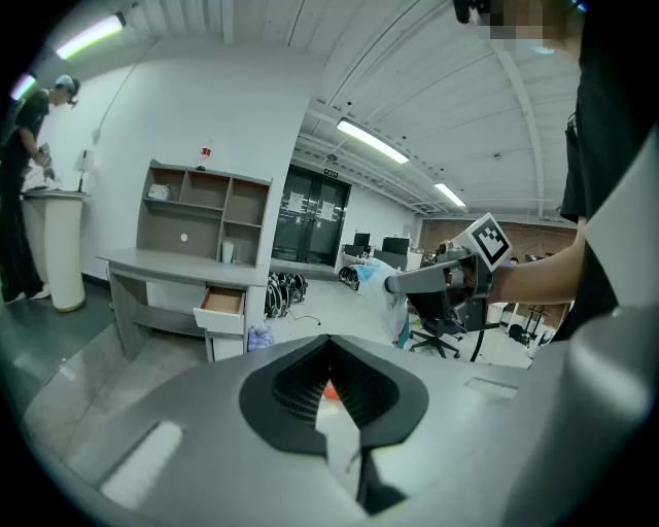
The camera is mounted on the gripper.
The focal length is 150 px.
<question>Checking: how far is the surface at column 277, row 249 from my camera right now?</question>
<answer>I'd say 375.9 centimeters.</answer>
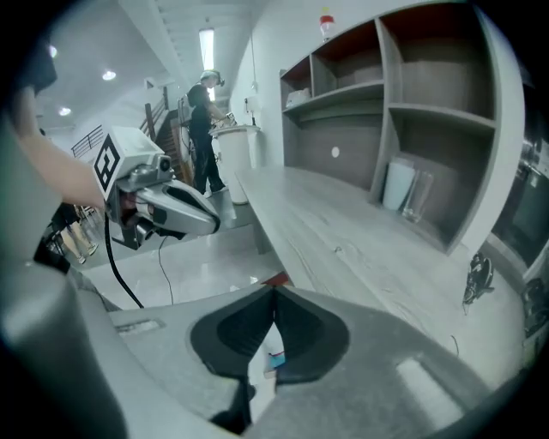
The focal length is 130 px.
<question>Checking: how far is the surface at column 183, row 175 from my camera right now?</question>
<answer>I'd say 217.1 centimeters.</answer>
